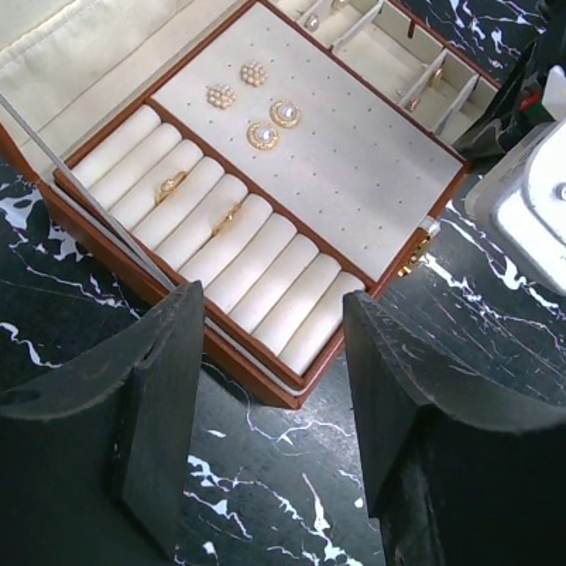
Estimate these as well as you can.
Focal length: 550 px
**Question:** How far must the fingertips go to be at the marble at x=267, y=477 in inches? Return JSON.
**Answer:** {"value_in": 8.2}

